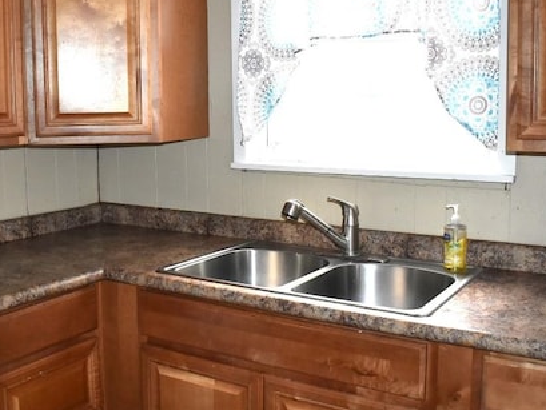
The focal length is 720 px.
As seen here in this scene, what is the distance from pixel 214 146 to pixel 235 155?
112 mm

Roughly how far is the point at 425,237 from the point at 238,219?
0.70 metres

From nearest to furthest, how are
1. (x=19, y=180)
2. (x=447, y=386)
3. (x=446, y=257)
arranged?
(x=447, y=386) < (x=446, y=257) < (x=19, y=180)

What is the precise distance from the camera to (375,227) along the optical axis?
94.8 inches

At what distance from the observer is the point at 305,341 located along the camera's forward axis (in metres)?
1.89

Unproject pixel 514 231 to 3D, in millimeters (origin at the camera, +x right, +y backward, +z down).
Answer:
(713, -2190, 77)

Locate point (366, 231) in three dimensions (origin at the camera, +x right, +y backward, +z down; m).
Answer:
(0.31, -2.41, 0.09)

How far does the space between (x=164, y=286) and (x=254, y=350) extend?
1.08 ft

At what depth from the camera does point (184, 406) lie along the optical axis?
2133 mm

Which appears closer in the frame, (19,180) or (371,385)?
(371,385)

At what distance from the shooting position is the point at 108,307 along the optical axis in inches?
87.5

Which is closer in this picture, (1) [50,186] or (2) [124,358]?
(2) [124,358]

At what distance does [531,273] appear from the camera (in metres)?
2.16

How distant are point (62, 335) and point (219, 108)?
1028 millimetres

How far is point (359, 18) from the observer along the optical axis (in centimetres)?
229

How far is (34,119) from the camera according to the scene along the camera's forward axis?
2.29 meters

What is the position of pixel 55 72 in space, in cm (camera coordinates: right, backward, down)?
(-71, -229, -43)

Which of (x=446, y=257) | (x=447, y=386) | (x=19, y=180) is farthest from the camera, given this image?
(x=19, y=180)

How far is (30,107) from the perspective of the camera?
7.47 ft

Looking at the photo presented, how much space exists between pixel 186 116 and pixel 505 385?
141cm

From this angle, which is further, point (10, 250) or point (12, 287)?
point (10, 250)

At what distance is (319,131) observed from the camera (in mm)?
2494

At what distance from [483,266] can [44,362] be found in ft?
4.36
